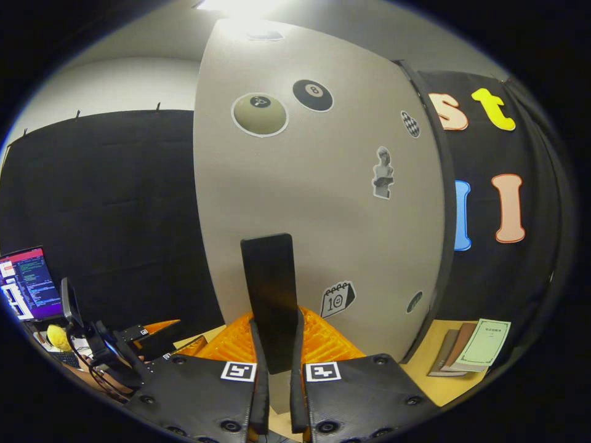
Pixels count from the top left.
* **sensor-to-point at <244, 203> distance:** 13 centimetres.
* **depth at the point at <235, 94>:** 12 centimetres.
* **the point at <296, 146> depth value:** 14 centimetres.
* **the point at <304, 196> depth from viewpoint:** 15 centimetres.
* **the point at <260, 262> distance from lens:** 11 centimetres.
